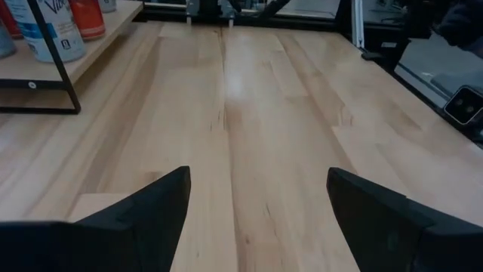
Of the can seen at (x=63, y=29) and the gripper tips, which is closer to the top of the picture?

the can seen at (x=63, y=29)

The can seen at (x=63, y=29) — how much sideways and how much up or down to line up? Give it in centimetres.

22.2 centimeters to the left, 7.9 centimeters up

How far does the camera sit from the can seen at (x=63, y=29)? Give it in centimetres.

about 28.3 centimeters

